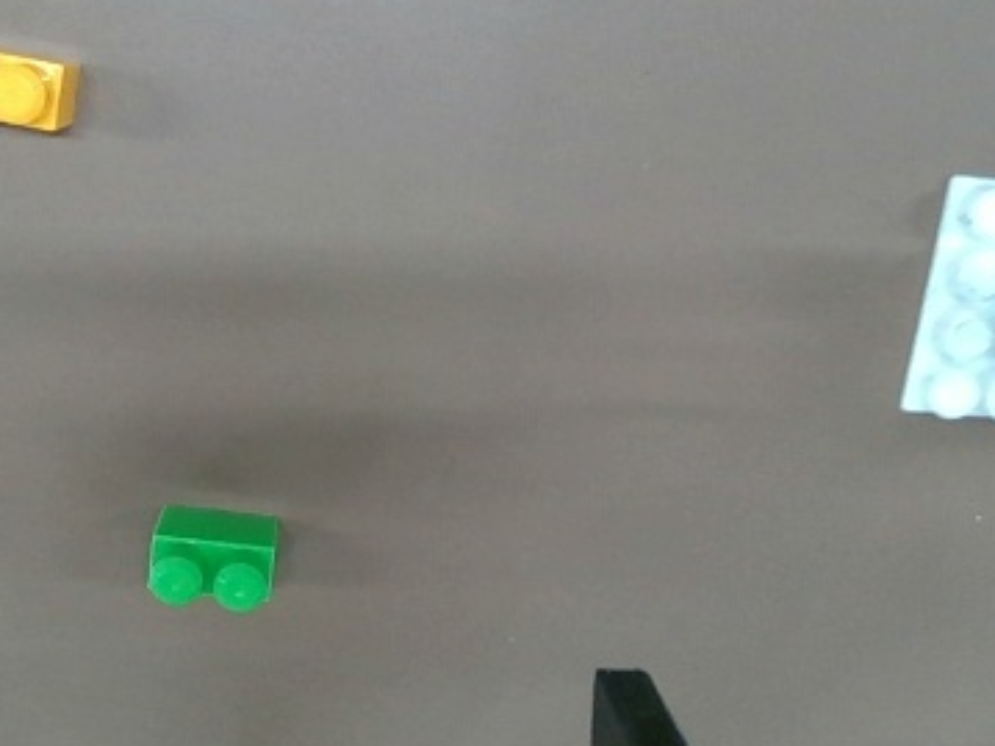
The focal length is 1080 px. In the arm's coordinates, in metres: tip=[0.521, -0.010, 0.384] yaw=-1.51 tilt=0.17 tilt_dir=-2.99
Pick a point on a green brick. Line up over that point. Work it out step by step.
Green brick: pixel (214, 553)
Going straight down, the gripper lands at: (316, 212)
Offset right in the picture ≈ -0.056 m
Offset up in the picture ≈ -0.169 m
Picture right, in the arm's axes = (cos(yaw), sin(yaw)) = (cos(-1.51), sin(-1.51)) = (0.061, -0.998)
Picture up, in the arm's axes = (-sin(yaw), cos(yaw)) = (0.998, 0.061)
Move = offset right × picture right + offset up × picture up = -0.056 × (0.061, -0.998) + (-0.169) × (0.998, 0.061) = (-0.172, 0.046) m
New position = tip + move = (0.521, -0.010) + (-0.172, 0.046) = (0.349, 0.036) m
Length of the move = √((-0.172)² + 0.046²) = 0.178 m
Lined up already (within 0.02 m)? 0.178 ≥ 0.02, so no
